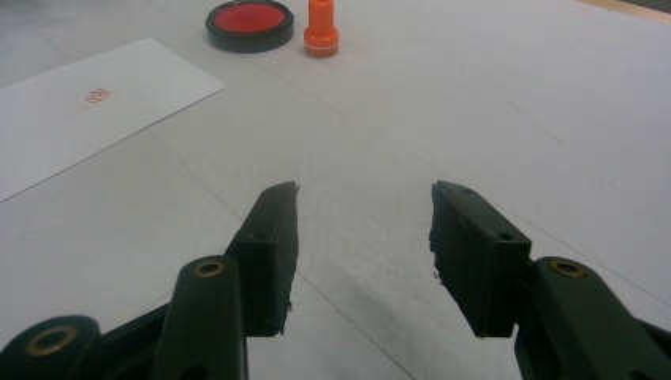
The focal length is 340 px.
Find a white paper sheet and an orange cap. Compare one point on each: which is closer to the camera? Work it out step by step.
White paper sheet: pixel (73, 110), depth ~ 21.1 cm
Orange cap: pixel (320, 35), depth ~ 24.7 cm
Compare the depths: 21.1 < 24.7
Closer to the camera: white paper sheet
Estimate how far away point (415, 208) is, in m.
0.167
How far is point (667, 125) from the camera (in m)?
0.216
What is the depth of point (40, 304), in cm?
13.2
